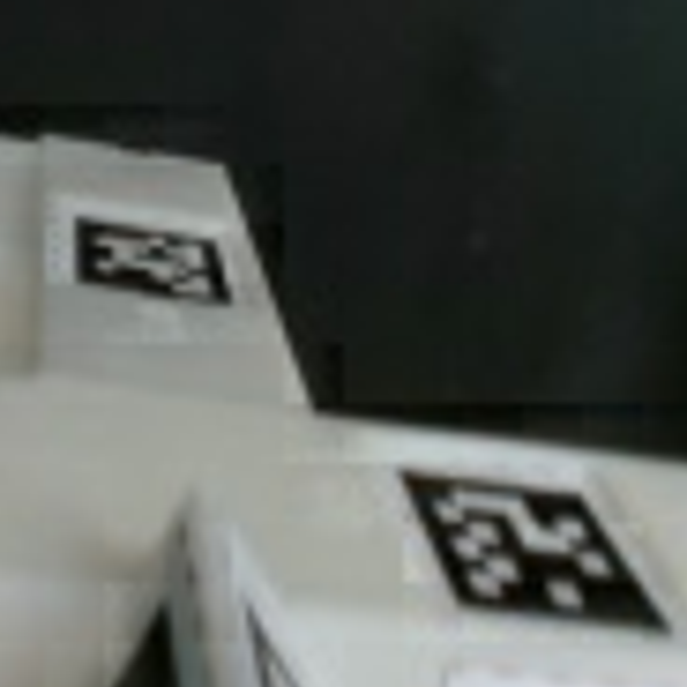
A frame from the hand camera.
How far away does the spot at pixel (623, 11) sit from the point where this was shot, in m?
0.204 metres.

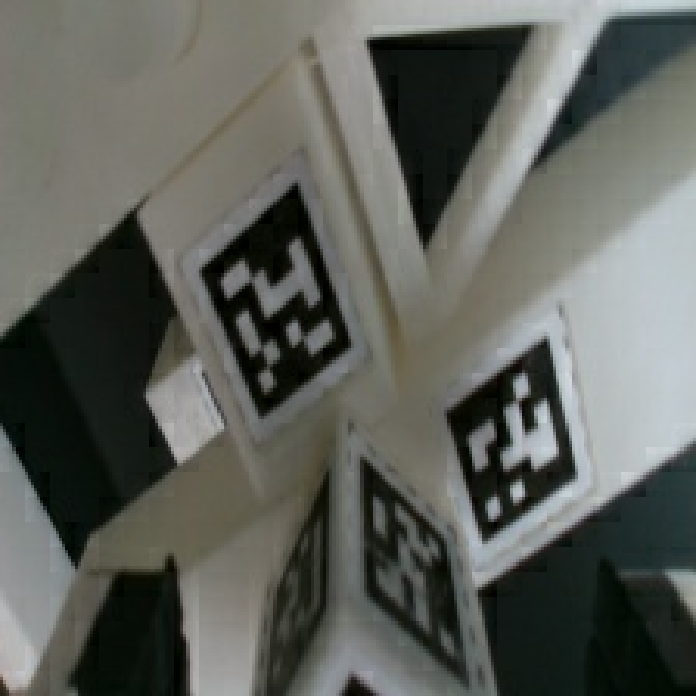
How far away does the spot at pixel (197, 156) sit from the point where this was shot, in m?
0.077 metres.

